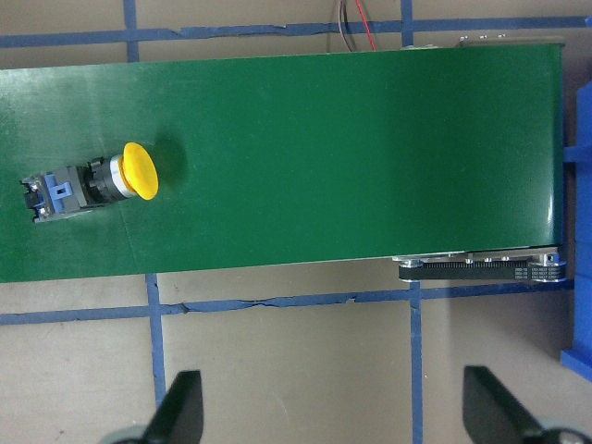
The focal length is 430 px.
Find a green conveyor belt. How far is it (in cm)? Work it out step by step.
Location: (364, 154)
Edge pixels: (274, 57), (285, 263)
Size in pixels = √((285 - 274)² + (263 - 57)²) = 206 px
True size ≈ 14.3 cm
Depth = focal length · true size / size in pixels = 430 · 14.3 / 206 = 29.8 cm
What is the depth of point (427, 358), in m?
0.396
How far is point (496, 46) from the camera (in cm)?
30.0
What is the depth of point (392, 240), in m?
0.311
